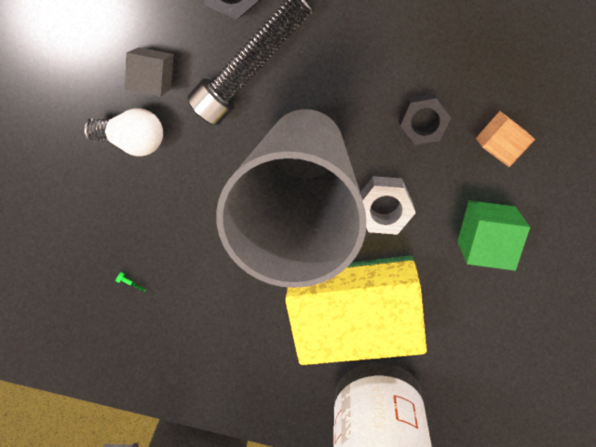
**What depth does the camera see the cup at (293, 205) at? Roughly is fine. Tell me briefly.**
Somewhere near 0.32m.

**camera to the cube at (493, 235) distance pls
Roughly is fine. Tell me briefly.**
Depth: 0.33m.

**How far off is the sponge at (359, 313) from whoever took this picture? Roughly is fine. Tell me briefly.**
It's about 0.35m away.

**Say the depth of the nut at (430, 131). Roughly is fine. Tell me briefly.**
0.33m, roughly.

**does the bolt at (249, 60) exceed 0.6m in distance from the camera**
No

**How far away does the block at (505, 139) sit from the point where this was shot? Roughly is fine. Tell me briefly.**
0.31m from the camera.

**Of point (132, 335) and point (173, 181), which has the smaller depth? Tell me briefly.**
Point (173, 181) is closer.

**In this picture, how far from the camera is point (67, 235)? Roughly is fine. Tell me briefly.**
Close to 0.39m.

